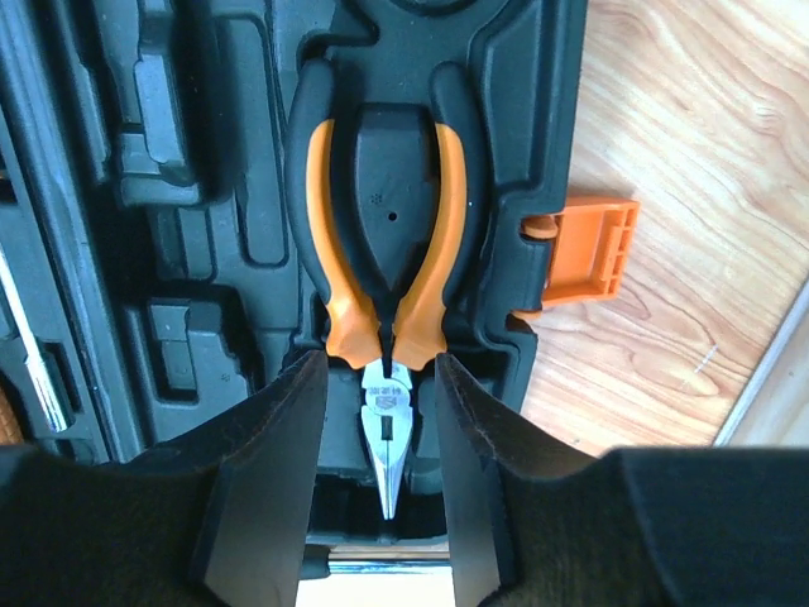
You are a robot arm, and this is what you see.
Counting only the direction the gripper points, the thin screwdriver at (57, 417) is ahead of the jaw tips by 8 millimetres.
The pliers at (386, 414) lies at roughly 176 millimetres from the camera.
To reach the thin screwdriver at (57, 417), the hand has to go left.
